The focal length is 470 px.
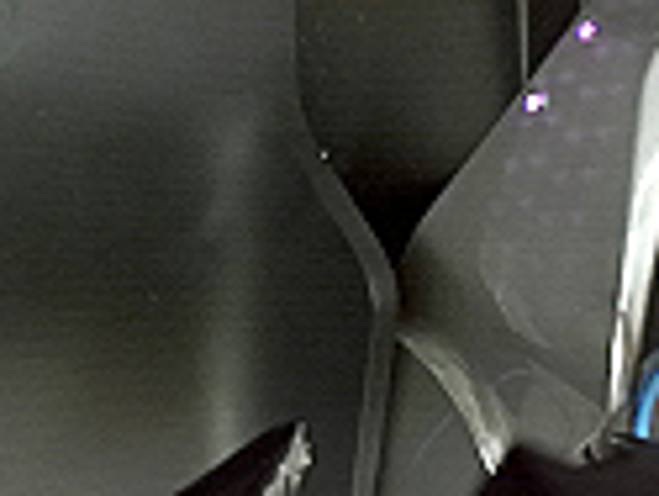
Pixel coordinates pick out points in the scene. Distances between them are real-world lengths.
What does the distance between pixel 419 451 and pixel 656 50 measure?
0.436ft

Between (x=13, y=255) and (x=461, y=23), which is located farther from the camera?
(x=461, y=23)

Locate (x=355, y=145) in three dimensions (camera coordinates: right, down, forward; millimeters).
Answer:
(12, -47, 218)

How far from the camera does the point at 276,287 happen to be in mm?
149

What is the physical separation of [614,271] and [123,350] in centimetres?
13.5

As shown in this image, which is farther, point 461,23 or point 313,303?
point 461,23

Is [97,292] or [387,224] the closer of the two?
[97,292]

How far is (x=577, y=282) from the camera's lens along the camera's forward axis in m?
0.12

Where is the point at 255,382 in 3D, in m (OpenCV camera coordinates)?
(-0.024, 0.045, 0.157)

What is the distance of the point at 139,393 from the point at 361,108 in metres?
0.15

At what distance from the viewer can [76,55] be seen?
11.9 cm

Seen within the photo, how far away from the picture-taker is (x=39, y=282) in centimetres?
12.4

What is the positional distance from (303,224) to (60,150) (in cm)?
6.5

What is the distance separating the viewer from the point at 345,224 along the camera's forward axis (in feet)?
0.46

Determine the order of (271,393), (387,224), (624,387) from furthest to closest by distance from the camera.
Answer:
(387,224) → (271,393) → (624,387)

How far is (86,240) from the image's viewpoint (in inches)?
5.07

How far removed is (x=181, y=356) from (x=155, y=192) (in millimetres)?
51

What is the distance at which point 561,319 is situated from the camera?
0.12m

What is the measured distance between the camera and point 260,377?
0.512 feet

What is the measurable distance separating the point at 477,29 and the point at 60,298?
0.23m

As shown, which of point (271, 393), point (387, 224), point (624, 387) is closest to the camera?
point (624, 387)

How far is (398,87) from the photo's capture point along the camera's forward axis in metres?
0.23

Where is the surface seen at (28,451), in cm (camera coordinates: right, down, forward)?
(-8.0, 5.4, 12.8)
